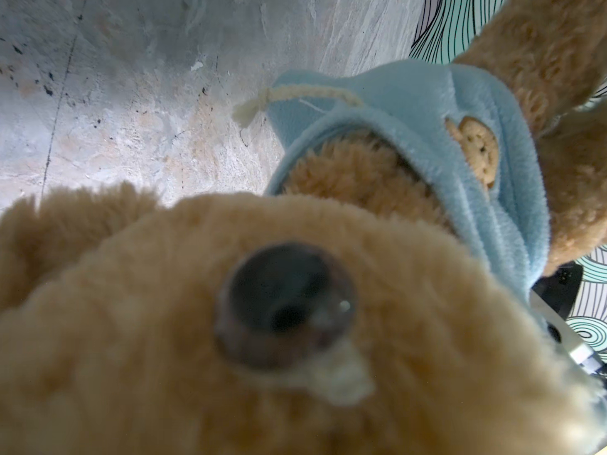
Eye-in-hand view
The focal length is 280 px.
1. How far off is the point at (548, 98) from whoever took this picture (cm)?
Approx. 16.0 centimeters
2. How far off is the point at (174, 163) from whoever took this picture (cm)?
Approx. 21.4 centimeters
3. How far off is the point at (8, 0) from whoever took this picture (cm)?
Approx. 11.6 centimeters
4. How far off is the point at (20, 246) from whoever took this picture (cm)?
Approx. 6.3 centimeters
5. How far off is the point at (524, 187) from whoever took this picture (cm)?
Approx. 14.0 centimeters
